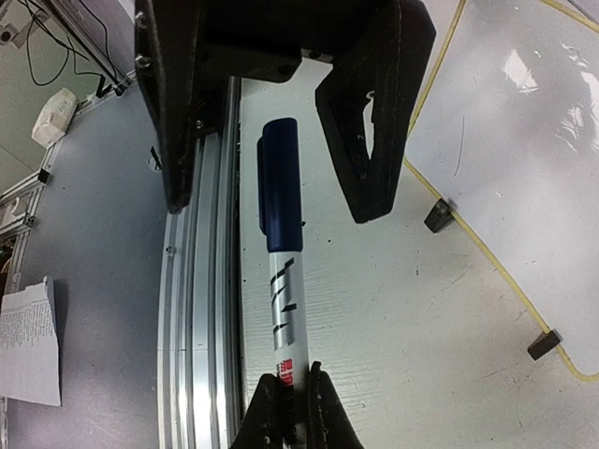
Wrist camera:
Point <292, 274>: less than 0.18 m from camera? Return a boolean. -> true
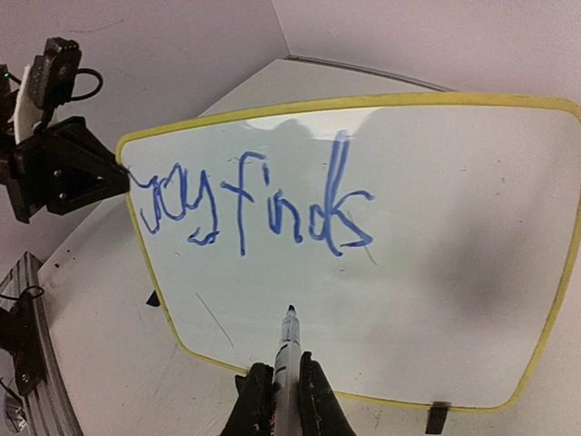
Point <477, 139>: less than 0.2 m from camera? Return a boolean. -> true
